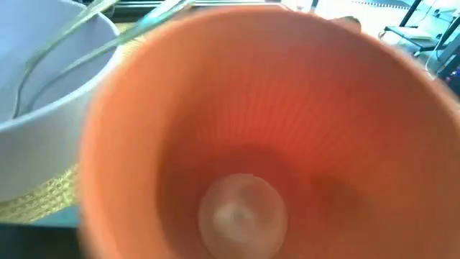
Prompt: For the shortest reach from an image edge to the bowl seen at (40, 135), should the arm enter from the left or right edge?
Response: left

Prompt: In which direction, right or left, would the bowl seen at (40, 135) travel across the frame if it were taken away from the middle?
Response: left

